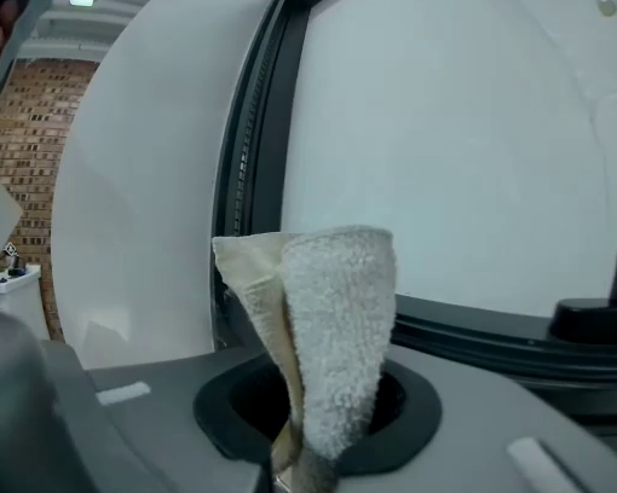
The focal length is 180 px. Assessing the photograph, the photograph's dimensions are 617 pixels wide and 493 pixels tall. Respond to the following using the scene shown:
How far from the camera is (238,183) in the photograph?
26.7 cm

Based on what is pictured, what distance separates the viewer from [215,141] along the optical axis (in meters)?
0.29

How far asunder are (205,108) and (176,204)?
183 mm

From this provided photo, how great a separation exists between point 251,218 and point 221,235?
63 mm

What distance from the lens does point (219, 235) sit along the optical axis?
28.9cm

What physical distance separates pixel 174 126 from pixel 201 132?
0.155 ft

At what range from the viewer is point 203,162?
28.4 cm

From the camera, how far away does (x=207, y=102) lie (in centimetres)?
26.6

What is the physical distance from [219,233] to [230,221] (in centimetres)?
3.2

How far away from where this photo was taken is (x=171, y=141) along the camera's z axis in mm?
242

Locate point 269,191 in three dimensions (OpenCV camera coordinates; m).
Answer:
(-0.062, -0.086, 0.279)

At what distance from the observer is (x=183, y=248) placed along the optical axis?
276mm

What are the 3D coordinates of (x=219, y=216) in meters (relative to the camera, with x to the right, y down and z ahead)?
(-0.147, -0.049, 0.287)

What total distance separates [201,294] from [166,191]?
0.18 m

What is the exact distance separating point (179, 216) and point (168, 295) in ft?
0.42

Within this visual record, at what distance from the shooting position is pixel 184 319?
27.7 cm

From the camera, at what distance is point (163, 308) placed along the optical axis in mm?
255

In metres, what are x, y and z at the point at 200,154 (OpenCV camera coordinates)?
(-0.189, -0.159, 0.277)
